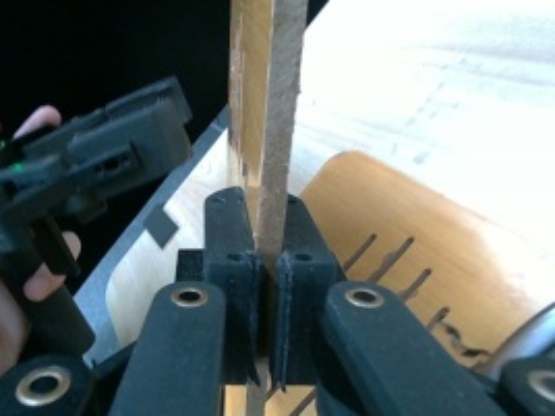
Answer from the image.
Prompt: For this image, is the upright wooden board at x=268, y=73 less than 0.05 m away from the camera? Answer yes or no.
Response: no

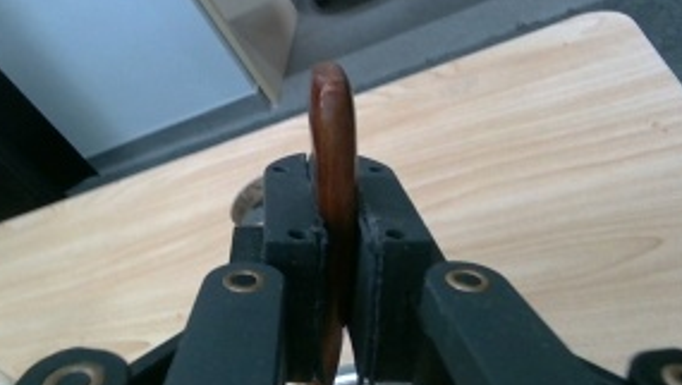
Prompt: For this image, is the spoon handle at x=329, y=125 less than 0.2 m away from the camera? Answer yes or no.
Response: yes

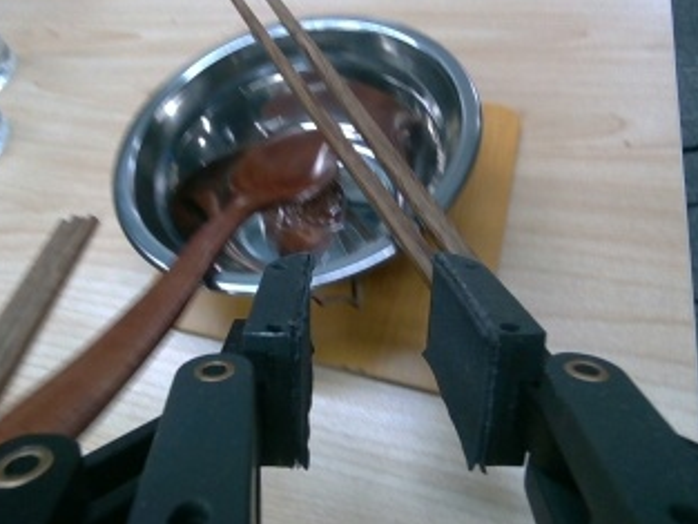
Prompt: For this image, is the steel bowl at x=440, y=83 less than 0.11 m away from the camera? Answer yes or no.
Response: no

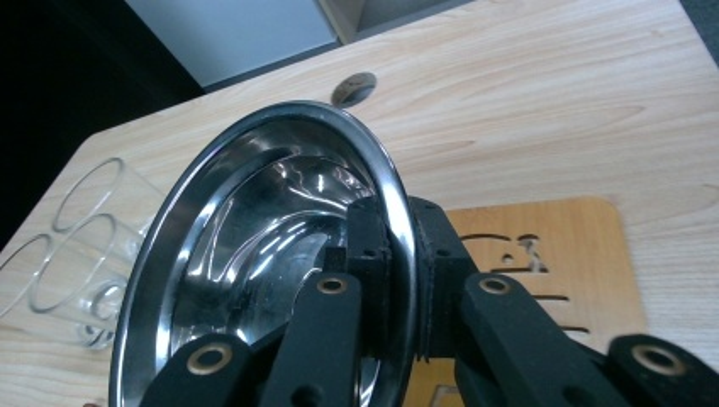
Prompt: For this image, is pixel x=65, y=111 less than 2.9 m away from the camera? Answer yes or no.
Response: yes

